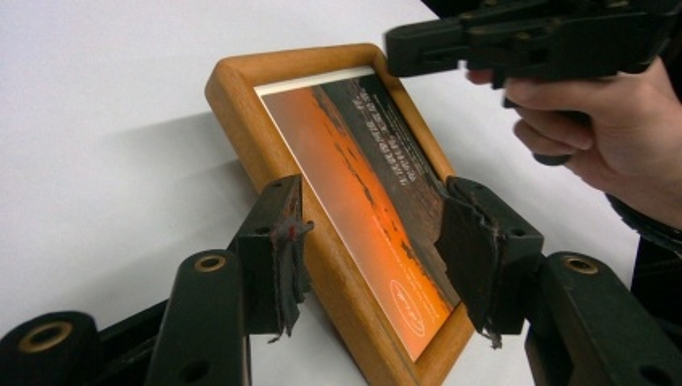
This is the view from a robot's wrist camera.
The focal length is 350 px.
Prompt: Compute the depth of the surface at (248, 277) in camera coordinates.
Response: 3.0 in

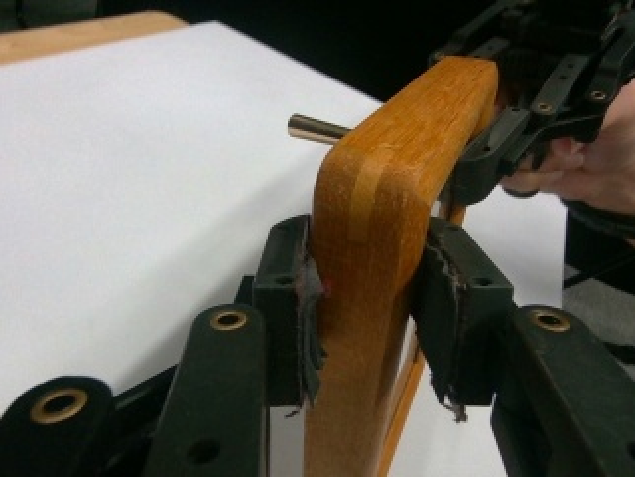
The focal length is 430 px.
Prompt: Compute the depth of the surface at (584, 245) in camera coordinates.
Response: 48.7 in

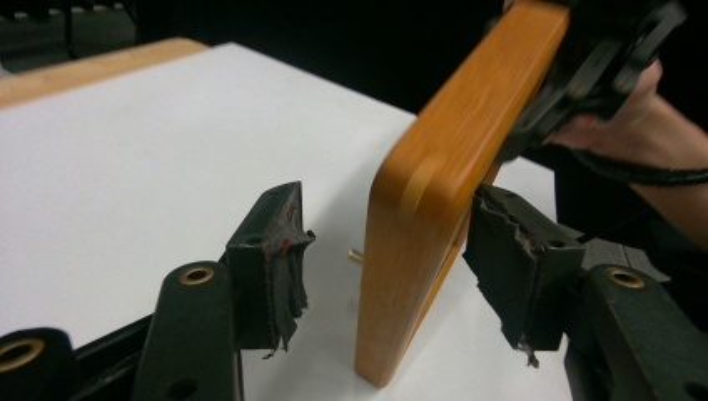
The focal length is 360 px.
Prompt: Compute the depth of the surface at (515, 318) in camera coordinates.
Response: 3.1 in

